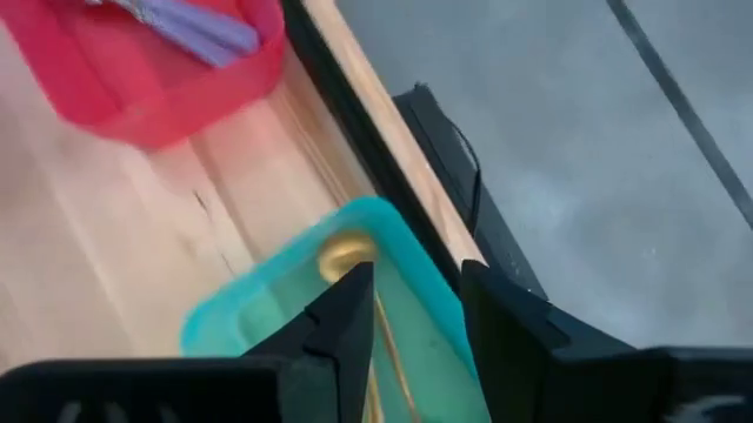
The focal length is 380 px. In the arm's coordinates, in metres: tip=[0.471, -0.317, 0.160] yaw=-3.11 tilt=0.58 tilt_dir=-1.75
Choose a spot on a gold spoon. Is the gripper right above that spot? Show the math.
Gold spoon: at (346, 254)
Where the gripper would land: (368, 286)
Gap right in the picture ≈ -0.016 m
Gap up in the picture ≈ 0.020 m
Picture right, in the arm's axes = (cos(yaw), sin(yaw)) = (cos(-3.11), sin(-3.11)) = (-1.000, -0.032)
Picture up, in the arm's axes = (-sin(yaw), cos(yaw)) = (0.032, -1.000)
Move = gap right * picture right + gap up * picture up = -0.016 * (-1.000, -0.032) + 0.020 * (0.032, -1.000) = (0.017, -0.019) m
Target = tip + move = (0.471, -0.317) + (0.017, -0.019) = (0.488, -0.336) m
Length of the move = sqrt(0.017^2 + (-0.019)^2) = 0.025 m
Lined up (within 0.02 m)? 0.025 >= 0.02, so no
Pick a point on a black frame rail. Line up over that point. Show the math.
Black frame rail: at (354, 129)
Where the gripper would land: (368, 286)
Gap right in the picture ≈ -0.013 m
Gap up in the picture ≈ 0.110 m
Picture right, in the arm's axes = (cos(yaw), sin(yaw)) = (cos(-3.11), sin(-3.11)) = (-1.000, -0.032)
Picture up, in the arm's axes = (-sin(yaw), cos(yaw)) = (0.032, -1.000)
Move = gap right * picture right + gap up * picture up = -0.013 * (-1.000, -0.032) + 0.110 * (0.032, -1.000) = (0.017, -0.110) m
Target = tip + move = (0.471, -0.317) + (0.017, -0.110) = (0.488, -0.427) m
Length of the move = sqrt(0.017^2 + (-0.110)^2) = 0.111 m
Lined up already (within 0.02 m)? 0.111 >= 0.02, so no
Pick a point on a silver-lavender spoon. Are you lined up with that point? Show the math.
Silver-lavender spoon: at (177, 24)
Where the gripper would land: (368, 286)
Gap right in the picture ≈ -0.136 m
Gap up in the picture ≈ 0.175 m
Picture right, in the arm's axes = (cos(yaw), sin(yaw)) = (cos(-3.11), sin(-3.11)) = (-1.000, -0.032)
Picture up, in the arm's axes = (-sin(yaw), cos(yaw)) = (0.032, -1.000)
Move = gap right * picture right + gap up * picture up = -0.136 * (-1.000, -0.032) + 0.175 * (0.032, -1.000) = (0.142, -0.171) m
Target = tip + move = (0.471, -0.317) + (0.142, -0.171) = (0.613, -0.488) m
Length of the move = sqrt(0.142^2 + (-0.171)^2) = 0.222 m
Lined up (within 0.02 m)? 0.222 >= 0.02, so no
